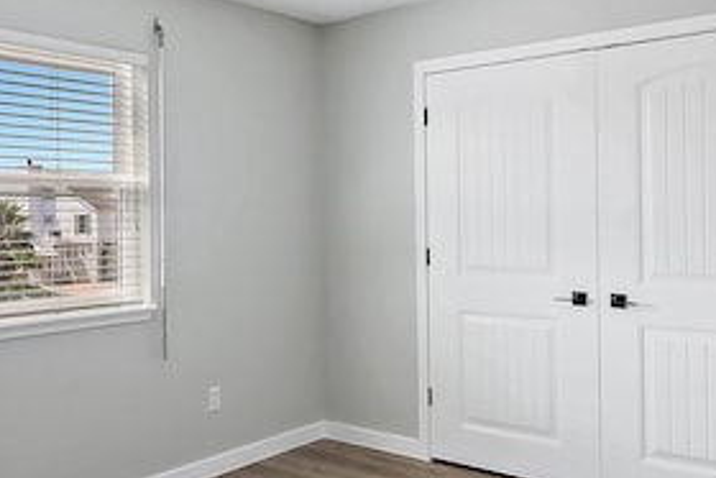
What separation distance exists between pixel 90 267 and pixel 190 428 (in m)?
1.00

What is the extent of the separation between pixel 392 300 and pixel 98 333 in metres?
1.68

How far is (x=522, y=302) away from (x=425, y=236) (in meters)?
0.67

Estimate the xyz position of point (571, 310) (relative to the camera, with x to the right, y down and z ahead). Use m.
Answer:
(1.03, 0.35, 3.77)

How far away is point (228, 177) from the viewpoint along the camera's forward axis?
411cm

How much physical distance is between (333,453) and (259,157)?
68.8 inches

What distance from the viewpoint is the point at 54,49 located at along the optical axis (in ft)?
10.8

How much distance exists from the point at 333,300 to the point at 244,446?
40.6 inches

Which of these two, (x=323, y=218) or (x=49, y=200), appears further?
(x=323, y=218)

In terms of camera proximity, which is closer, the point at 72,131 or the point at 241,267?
the point at 72,131

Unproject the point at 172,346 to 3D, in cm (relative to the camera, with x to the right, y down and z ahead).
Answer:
(-94, 54, 380)

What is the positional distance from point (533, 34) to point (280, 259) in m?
1.83

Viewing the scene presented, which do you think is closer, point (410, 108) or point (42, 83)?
point (42, 83)

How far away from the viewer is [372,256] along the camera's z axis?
450cm

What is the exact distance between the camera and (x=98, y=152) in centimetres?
352

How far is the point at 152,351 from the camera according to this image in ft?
12.2

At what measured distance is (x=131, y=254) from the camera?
368cm

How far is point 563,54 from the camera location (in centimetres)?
375

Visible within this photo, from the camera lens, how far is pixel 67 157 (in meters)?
3.38

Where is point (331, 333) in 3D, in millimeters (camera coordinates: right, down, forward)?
(-180, 584, 4688)

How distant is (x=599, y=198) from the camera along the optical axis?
12.0 ft
